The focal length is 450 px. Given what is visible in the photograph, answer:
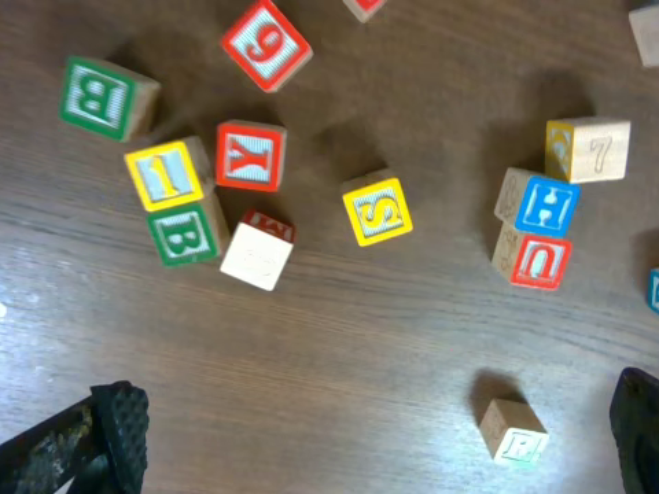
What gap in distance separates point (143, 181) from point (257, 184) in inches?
2.20

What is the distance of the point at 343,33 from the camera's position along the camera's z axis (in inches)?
9.19

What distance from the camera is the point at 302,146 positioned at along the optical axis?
25.2 centimetres

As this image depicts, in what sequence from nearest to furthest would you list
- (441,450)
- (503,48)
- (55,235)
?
(503,48) < (55,235) < (441,450)

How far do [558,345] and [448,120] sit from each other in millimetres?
173

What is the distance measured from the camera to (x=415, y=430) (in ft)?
1.039

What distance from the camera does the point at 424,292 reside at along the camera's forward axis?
0.281m

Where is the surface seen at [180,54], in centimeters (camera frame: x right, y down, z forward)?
(-7.7, -10.0, 23.7)

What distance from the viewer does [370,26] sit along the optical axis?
232 millimetres

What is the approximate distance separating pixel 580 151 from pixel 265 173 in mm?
162

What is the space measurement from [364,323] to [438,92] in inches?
5.79

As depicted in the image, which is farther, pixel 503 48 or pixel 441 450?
pixel 441 450

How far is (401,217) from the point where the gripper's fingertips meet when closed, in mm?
151

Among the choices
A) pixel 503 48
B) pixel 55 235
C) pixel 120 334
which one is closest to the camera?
pixel 503 48

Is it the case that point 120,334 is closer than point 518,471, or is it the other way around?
point 120,334

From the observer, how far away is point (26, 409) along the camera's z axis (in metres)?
0.309

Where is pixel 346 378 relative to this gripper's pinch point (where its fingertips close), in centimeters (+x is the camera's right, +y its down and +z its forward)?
(0.5, 5.5, 20.6)

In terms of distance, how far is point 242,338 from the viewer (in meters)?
0.291

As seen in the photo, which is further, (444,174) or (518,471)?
(518,471)

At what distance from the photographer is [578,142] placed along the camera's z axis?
0.219 metres

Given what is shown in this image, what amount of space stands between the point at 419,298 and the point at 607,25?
0.188 metres

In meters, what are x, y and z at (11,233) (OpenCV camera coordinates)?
(-0.181, -0.008, 0.269)

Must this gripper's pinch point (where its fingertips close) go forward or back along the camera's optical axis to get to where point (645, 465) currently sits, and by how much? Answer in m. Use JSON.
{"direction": "back", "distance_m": 0.019}

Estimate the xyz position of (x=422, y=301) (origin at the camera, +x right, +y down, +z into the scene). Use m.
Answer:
(0.060, 0.035, 0.282)

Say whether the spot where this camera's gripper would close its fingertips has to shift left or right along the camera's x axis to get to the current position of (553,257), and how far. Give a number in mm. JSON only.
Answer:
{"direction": "right", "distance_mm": 119}

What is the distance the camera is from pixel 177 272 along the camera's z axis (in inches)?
10.88

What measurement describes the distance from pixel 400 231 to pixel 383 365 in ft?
0.354
